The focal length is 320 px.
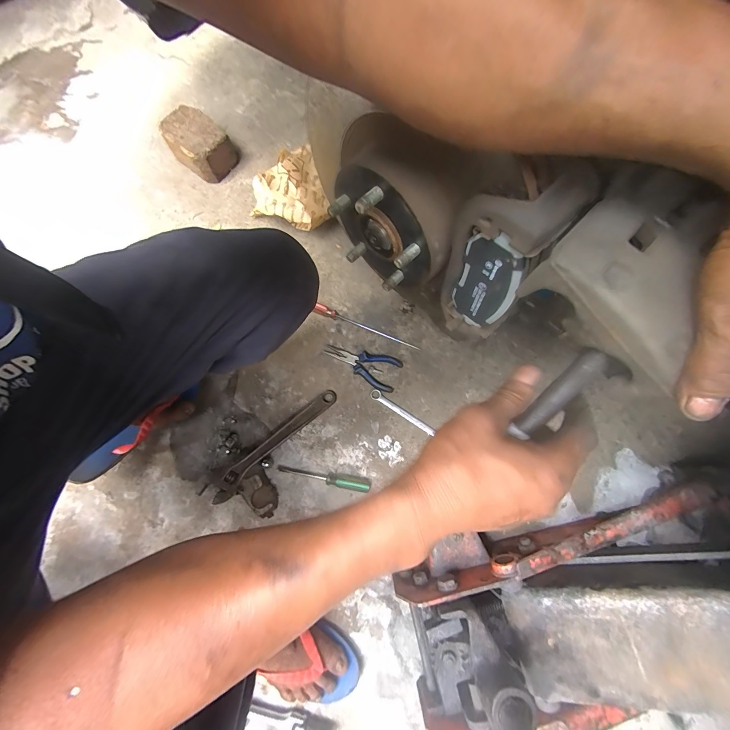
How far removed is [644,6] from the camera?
130mm

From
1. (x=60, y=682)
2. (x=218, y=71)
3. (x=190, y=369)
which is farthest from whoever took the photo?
(x=218, y=71)

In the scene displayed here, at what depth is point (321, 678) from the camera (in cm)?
50.3

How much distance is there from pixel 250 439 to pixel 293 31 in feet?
1.932

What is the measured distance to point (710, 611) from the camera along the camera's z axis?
0.349 meters

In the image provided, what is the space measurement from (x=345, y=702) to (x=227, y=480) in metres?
0.412

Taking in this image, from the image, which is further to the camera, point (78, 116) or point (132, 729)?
point (78, 116)

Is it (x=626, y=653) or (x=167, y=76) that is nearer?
(x=626, y=653)

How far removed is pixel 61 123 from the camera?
884 mm

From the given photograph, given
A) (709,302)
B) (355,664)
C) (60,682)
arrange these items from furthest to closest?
1. (355,664)
2. (709,302)
3. (60,682)

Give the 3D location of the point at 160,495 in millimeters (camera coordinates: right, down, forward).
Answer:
(-383, 246, 598)

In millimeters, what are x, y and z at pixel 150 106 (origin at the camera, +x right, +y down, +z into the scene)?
(-608, -730, 902)

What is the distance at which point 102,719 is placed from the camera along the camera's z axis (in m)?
0.140

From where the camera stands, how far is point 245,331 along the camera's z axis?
0.378 metres

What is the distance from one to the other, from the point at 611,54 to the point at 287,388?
1.978 feet

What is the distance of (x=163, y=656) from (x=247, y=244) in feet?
1.215

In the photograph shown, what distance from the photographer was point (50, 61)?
0.906 meters

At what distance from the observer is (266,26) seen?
15.8cm

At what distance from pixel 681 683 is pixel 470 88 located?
60.2cm

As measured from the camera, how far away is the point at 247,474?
0.603m

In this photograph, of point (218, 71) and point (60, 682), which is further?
point (218, 71)

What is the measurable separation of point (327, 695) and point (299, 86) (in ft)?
4.193

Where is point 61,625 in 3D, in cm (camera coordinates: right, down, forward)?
(-15.3, 13.2, 16.1)
